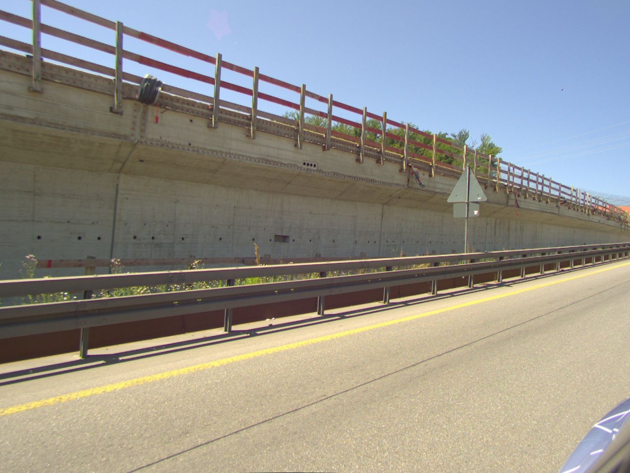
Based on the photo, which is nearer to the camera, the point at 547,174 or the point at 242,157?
the point at 242,157

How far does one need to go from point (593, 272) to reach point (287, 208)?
478 inches

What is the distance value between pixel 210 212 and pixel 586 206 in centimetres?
3510

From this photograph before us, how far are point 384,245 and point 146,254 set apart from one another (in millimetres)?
9479

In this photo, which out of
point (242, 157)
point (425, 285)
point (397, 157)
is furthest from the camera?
point (397, 157)

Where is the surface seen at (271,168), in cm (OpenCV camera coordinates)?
(-122, -180, 1065)

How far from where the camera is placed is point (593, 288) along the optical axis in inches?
440

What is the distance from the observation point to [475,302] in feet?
28.1

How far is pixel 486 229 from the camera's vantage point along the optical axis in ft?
73.7

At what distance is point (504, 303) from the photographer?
8636mm

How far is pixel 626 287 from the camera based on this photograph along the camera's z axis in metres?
11.1

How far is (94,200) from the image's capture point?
27.7ft

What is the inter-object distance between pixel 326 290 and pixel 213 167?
4.79 m

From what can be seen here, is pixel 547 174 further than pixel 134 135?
Yes

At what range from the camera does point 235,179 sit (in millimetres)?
10593

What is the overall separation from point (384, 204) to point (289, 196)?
4938 mm

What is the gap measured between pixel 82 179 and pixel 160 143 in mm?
1842

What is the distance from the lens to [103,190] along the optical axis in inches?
337

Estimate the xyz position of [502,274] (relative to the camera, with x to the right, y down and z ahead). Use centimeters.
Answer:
(594, 117, 1282)

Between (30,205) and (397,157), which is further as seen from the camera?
(397,157)

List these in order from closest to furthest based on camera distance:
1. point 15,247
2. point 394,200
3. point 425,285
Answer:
point 15,247
point 425,285
point 394,200

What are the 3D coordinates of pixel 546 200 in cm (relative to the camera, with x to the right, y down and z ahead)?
(1509, -226, 2643)

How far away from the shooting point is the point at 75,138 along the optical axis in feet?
24.2
